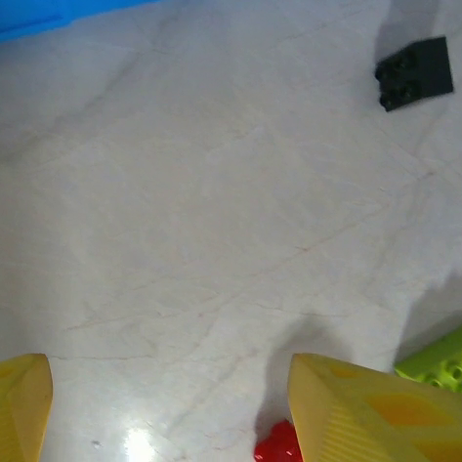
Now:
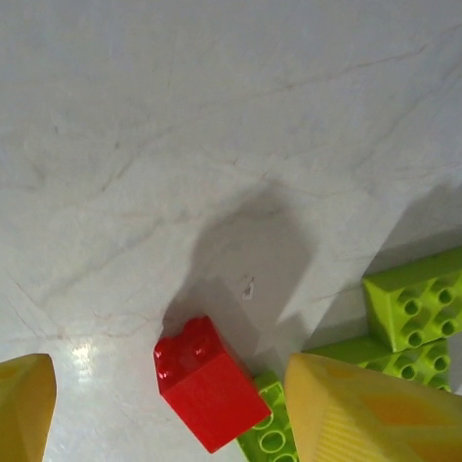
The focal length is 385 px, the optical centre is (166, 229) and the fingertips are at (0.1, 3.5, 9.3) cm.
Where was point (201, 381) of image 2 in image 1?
out of view
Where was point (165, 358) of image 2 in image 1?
[265, 460]
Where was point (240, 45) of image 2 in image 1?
[267, 233]
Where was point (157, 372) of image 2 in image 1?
out of view
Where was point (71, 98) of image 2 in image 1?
[166, 291]
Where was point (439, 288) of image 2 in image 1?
[450, 368]
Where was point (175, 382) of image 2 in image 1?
out of view
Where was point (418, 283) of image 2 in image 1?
[435, 366]
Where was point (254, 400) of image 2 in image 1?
out of view
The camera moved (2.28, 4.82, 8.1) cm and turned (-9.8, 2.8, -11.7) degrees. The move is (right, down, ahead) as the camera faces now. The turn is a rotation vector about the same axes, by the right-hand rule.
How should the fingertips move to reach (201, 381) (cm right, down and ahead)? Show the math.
Same point in image 1: out of view, so can't triangulate
Estimated depth ≈ 15.2 cm
Right of the camera = (x − centre x) × depth ÷ focal length = (201 − 166) × 15.2 ÷ 385 = 1.4 cm
Down from the camera = (y − centre y) × depth ÷ focal length = (381 − 229) × 15.2 ÷ 385 = 6.0 cm
Offset = (right, down, depth) − fingertips = (1.4, 6.0, 15.2) − (0.1, 3.5, 9.3) = (1.3, 2.5, 5.9) cm
Between the fingers? no
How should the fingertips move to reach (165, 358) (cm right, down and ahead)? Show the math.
Same point in image 1: (265, 460)
Lens distortion: small
Corrected for the turn = (265, 460) rotated by (9.8, -2.8, 11.7) degrees = (200, 389)
Disparity in x = 200 − 165 = 35 px
Pixels from centre = 200 − 166 = 34 px
Depth = (focal length × move right − pixels from centre × move ahead) ÷ disparity = (385 × 2.28 − 34 × 8.1) ÷ 35 = (877.8 − 275.4) ÷ 35 = 602.4 ÷ 35 = 17.2 cm
Right of the camera = (x − centre x) × depth ÷ focal length = (165 − 166) × 17.2 ÷ 385 = 0.0 cm
Down from the camera = (y − centre y) × depth ÷ focal length = (358 − 229) × 17.2 ÷ 385 = 5.8 cm
Offset = (right, down, depth) − fingertips = (0.0, 5.8, 17.2) − (0.1, 3.5, 9.3) = (-0.1, 2.3, 7.9) cm
Between the fingers? no
